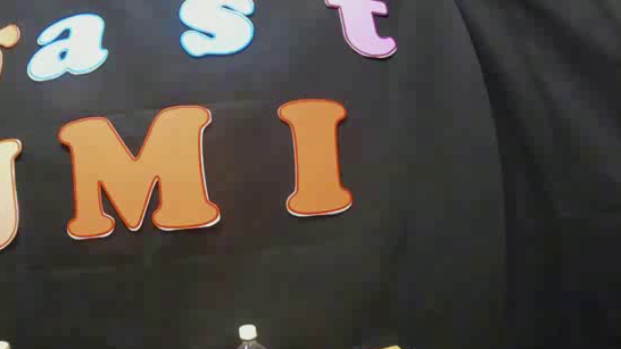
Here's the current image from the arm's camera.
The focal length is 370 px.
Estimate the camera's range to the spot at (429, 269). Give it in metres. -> ~0.844m
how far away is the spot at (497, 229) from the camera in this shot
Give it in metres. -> ~0.883m
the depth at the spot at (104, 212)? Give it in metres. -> ~0.693m
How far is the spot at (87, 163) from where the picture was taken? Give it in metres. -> ~0.691m
